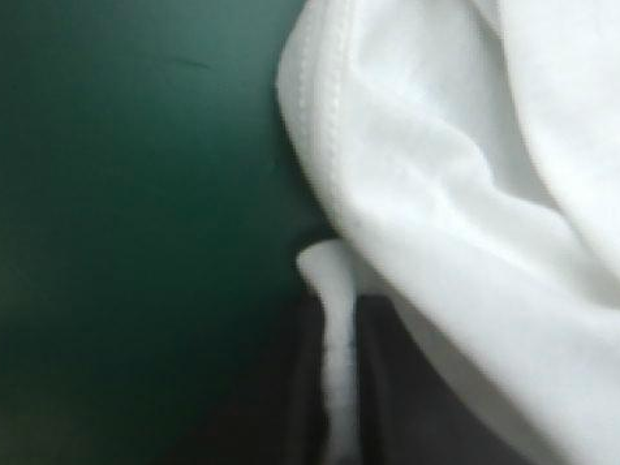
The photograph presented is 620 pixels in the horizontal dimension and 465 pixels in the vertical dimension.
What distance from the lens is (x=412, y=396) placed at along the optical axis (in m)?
0.085

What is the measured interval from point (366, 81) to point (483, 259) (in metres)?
0.038

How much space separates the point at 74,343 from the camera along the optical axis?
0.113 metres

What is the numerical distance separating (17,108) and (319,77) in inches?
1.94

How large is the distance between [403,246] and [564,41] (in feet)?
0.157

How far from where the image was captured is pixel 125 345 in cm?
11.4

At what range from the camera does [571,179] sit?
115 mm

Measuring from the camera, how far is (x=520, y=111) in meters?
0.113

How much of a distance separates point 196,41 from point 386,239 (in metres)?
0.046

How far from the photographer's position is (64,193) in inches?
4.29

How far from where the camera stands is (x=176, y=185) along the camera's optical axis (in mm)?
111

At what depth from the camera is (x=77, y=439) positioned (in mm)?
116

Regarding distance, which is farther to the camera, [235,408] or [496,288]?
[496,288]

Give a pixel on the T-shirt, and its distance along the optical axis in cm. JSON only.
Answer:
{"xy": [551, 155], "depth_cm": 11.4}

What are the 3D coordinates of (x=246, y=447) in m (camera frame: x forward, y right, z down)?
(0.074, -0.007, 0.023)

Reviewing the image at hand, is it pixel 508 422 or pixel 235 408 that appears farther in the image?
pixel 508 422

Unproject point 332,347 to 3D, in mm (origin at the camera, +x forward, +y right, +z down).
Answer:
(110, 4, 19)
